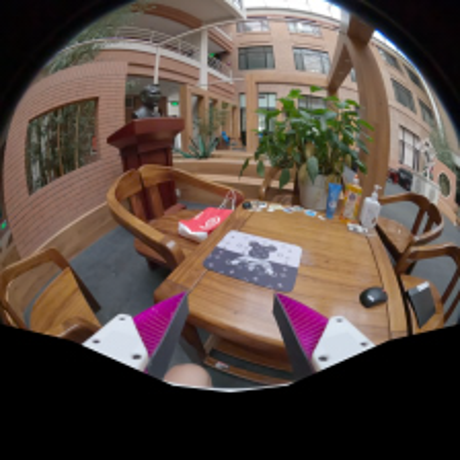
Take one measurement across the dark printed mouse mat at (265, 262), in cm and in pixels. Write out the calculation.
Real size: about 25.5 cm
Edge pixels: (213, 249), (297, 270)
Size in pixels = sqrt((297 - 213)^2 + (270 - 249)^2) = 87 px
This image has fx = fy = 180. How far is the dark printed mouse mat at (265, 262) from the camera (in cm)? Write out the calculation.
Depth = focal length * real size / size in pixels = 180 * 25.5 / 87 = 52.8 cm
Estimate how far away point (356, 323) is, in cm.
28.8
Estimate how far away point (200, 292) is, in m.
0.407
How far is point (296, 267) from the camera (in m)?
0.470
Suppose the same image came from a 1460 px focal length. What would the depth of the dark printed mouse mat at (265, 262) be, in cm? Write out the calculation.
Depth = focal length * real size / size in pixels = 1460 * 25.5 / 87 = 427.9 cm
